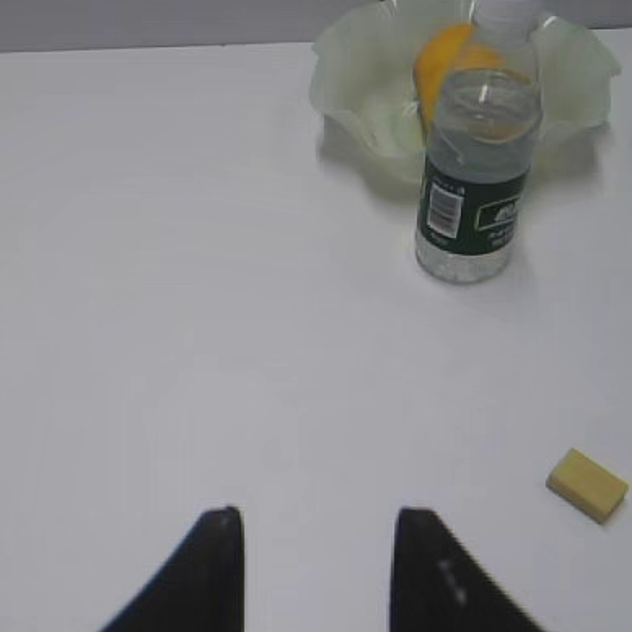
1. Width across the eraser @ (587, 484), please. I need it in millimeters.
23 millimeters
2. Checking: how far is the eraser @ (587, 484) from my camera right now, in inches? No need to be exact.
15 inches
